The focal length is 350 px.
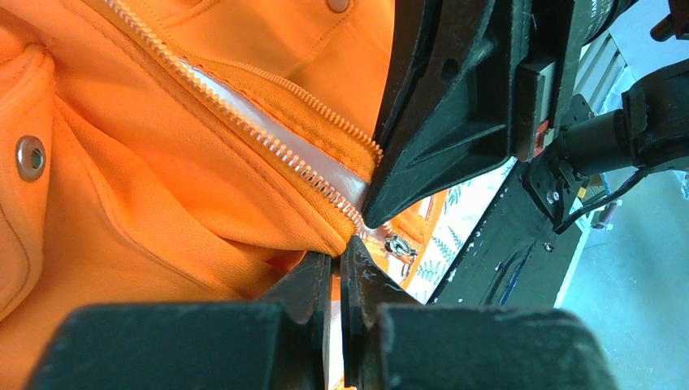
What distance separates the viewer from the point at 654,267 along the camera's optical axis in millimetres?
476

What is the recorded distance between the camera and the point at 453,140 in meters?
0.157

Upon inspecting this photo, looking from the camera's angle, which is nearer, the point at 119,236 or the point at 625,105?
the point at 119,236

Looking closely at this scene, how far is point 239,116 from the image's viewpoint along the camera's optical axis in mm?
130

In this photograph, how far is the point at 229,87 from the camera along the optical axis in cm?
13.5

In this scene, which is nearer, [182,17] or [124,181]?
[124,181]

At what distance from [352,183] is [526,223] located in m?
0.274

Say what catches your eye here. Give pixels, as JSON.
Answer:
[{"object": "metal zipper slider", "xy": [398, 244]}]

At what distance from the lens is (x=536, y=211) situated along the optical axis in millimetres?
369

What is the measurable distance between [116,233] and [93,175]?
2.7cm

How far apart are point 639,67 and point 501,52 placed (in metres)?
0.646

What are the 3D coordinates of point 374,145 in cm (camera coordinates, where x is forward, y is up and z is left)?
(15.4, 2.4, -1.2)

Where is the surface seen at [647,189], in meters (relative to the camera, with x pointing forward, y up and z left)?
(0.520, 0.014, -0.454)

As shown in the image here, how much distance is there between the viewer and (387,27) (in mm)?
268

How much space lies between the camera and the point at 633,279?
441mm

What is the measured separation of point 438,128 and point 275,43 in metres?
0.139

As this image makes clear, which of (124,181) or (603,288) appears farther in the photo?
(603,288)

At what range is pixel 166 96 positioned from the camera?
0.134 meters
